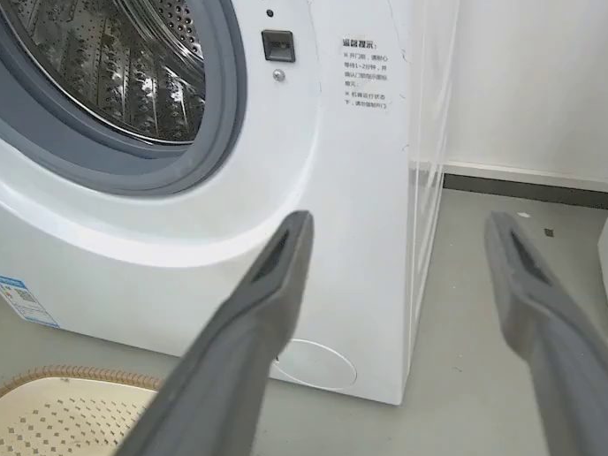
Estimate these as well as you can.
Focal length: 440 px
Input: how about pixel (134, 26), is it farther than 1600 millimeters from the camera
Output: No.
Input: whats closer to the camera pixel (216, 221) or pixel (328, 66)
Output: Pixel (328, 66).
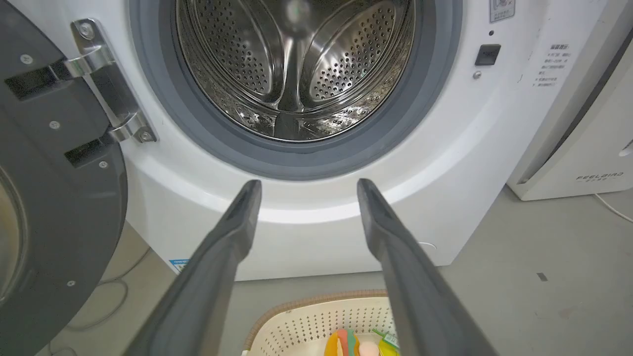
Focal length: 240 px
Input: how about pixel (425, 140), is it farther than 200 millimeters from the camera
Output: Yes.
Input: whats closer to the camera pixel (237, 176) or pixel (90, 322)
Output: Pixel (237, 176).
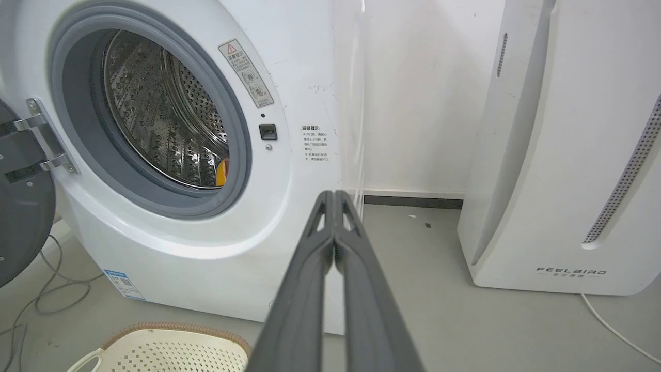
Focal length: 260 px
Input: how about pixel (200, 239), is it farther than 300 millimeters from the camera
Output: Yes.
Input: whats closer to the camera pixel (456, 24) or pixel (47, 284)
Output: Pixel (456, 24).
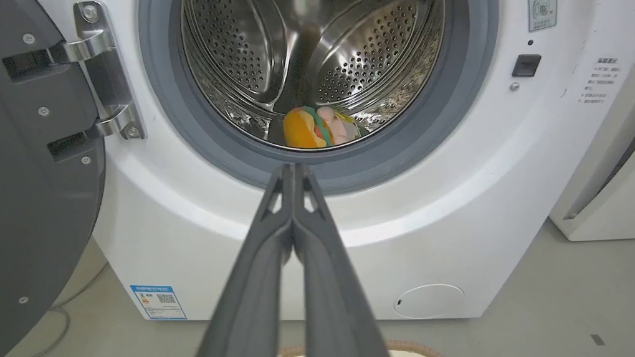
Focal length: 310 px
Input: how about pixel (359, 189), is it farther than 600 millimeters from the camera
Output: No.
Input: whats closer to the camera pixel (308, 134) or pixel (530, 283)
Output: Pixel (308, 134).
